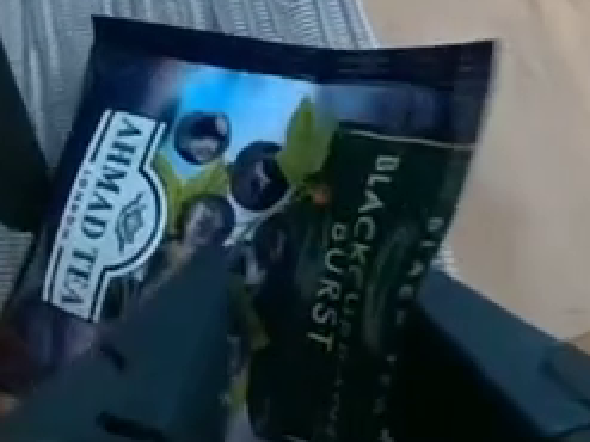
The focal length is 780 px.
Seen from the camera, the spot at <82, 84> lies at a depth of 13.5 cm.
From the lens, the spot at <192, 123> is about 12.4 cm away.
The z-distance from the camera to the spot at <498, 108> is 11.9 cm.
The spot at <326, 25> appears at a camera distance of 13.0 cm.
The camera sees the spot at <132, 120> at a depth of 12.8 cm.
